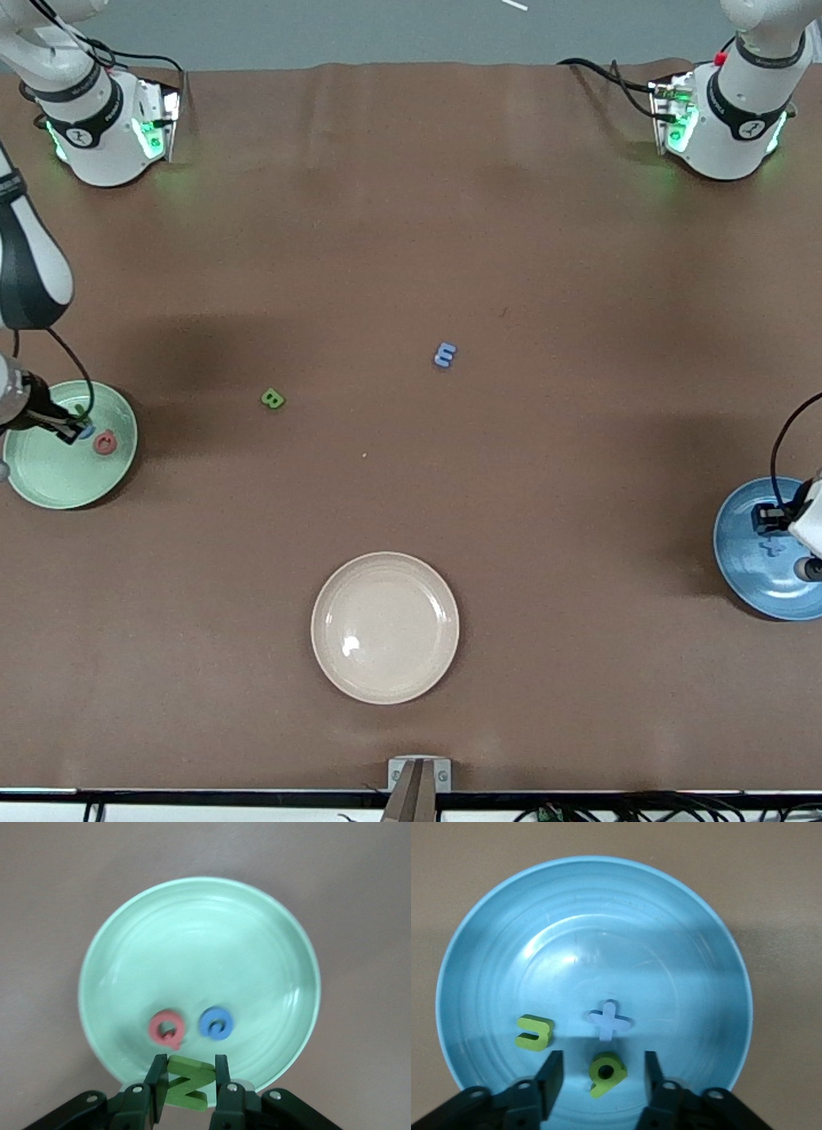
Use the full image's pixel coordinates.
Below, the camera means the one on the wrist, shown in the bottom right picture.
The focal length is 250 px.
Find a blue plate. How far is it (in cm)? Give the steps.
Pixel: (598, 906)
Edges: (436, 993), (751, 993)
Apparent span = 751 − 436 = 315 px
Actual span ≈ 19.4 cm
Depth = focal length × actual span ÷ apparent span = 250 × 19.4 ÷ 315 = 15.4 cm
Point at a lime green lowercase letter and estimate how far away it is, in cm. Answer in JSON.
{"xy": [607, 1074], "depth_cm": 18.0}
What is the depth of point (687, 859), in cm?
16.6
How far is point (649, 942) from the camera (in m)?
0.17
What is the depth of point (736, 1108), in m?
0.10
